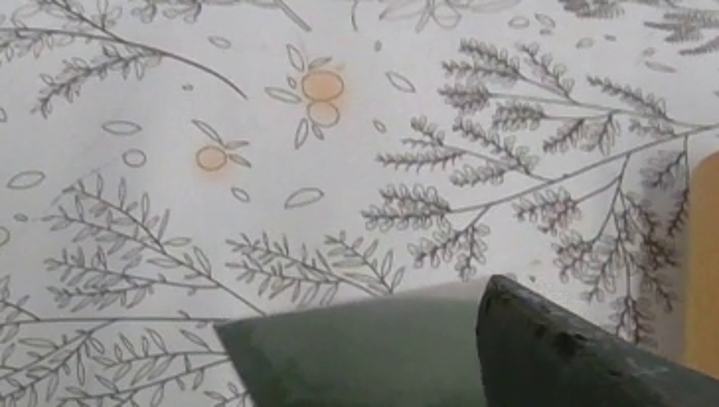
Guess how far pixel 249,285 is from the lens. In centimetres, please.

23.0 centimetres

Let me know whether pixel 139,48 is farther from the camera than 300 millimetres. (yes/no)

no

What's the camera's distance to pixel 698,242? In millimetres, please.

233 millimetres

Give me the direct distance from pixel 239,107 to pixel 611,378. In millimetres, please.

171 millimetres

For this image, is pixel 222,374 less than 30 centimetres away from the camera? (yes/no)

yes

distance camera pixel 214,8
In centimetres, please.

27.0 centimetres

